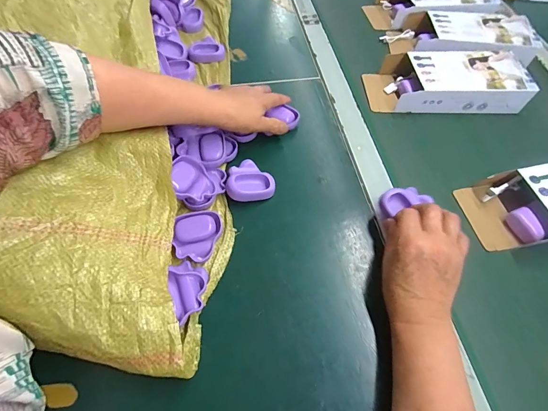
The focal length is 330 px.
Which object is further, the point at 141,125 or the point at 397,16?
the point at 397,16

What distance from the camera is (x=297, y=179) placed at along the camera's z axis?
1.504 feet

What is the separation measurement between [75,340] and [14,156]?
0.555 feet

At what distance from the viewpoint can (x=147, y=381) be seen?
0.340 metres

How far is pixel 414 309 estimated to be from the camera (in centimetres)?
31.9

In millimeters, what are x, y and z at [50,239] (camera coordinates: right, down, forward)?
(-199, 30, 307)

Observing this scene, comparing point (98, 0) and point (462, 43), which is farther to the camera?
point (462, 43)

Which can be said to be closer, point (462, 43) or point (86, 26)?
point (86, 26)

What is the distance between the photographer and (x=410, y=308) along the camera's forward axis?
1.049 ft

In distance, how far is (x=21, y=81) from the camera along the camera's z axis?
0.908ft

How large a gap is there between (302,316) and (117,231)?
0.697 feet

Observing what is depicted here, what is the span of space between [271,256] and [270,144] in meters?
0.174

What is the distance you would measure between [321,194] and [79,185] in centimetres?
28.4

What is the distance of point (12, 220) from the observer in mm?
302

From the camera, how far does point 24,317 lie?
0.283 metres

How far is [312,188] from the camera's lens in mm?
453

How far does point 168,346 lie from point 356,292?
201mm

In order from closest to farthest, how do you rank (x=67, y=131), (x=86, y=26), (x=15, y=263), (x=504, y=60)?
(x=15, y=263)
(x=67, y=131)
(x=86, y=26)
(x=504, y=60)

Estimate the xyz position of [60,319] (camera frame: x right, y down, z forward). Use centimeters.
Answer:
(-17.7, 9.4, 28.7)

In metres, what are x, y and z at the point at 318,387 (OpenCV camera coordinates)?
(0.043, 0.176, 0.330)

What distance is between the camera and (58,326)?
28.9 centimetres

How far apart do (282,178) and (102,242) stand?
9.13 inches

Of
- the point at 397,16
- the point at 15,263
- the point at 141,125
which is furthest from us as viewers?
the point at 397,16
